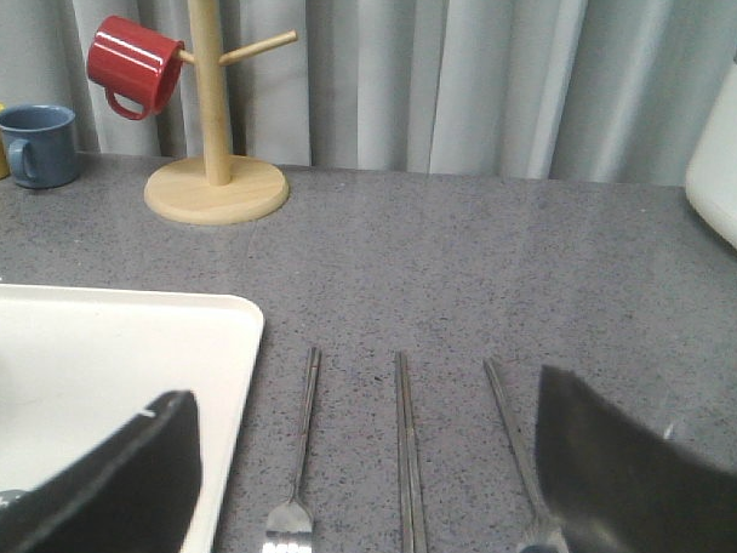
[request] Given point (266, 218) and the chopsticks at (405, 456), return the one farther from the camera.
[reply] point (266, 218)
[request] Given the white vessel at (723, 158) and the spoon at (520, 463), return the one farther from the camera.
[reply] the white vessel
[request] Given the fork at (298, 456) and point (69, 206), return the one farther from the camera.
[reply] point (69, 206)
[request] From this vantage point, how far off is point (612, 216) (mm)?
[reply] 652mm
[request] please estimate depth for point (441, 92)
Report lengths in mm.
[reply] 666mm
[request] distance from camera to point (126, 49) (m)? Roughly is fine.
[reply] 0.54m
